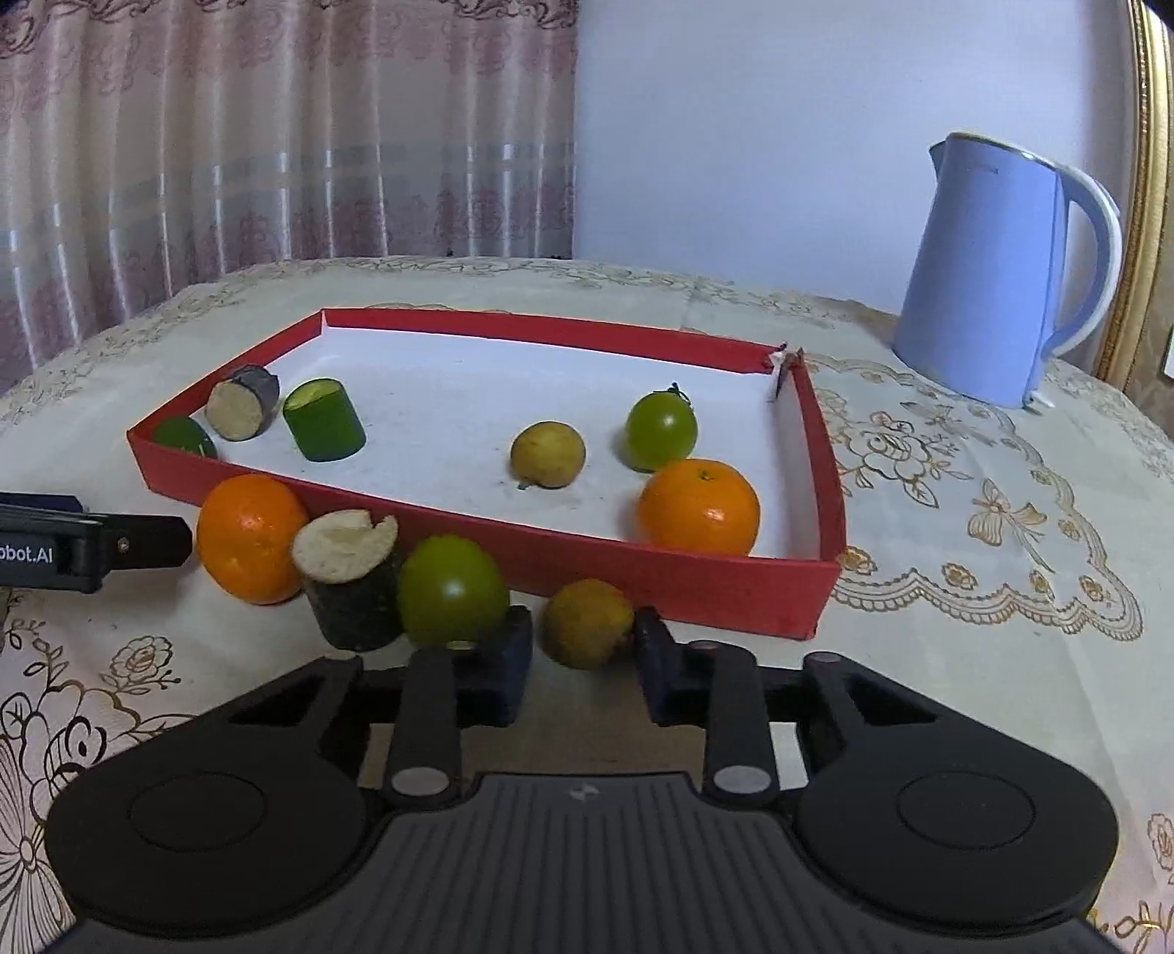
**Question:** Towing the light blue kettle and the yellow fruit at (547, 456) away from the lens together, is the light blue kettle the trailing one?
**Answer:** no

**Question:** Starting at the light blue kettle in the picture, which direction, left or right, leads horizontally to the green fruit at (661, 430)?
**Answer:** left

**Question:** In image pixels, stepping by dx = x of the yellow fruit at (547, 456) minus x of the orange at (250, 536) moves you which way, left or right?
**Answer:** right

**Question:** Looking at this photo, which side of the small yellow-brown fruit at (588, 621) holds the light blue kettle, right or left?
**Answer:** right

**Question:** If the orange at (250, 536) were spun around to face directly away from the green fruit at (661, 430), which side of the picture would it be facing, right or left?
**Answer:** left

